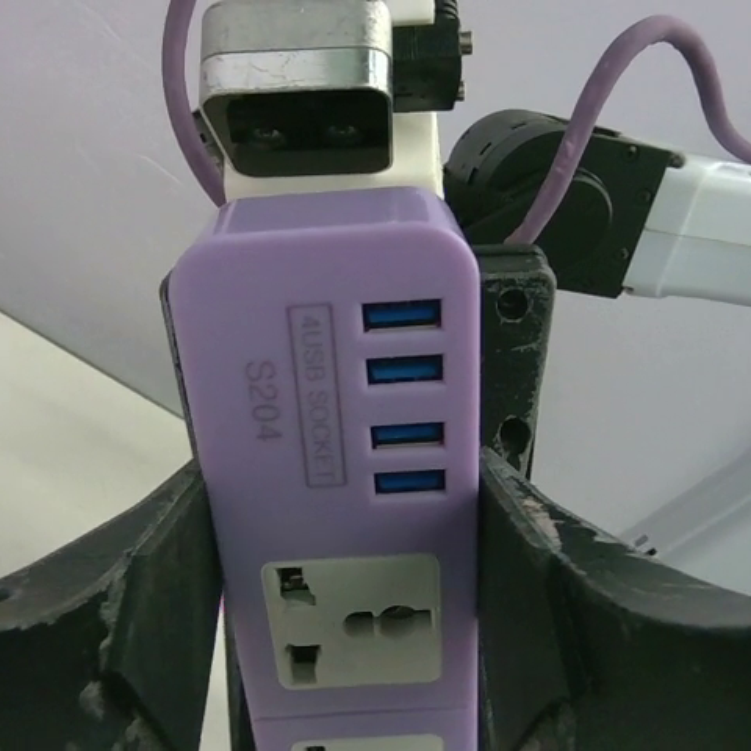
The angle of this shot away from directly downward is 70°.
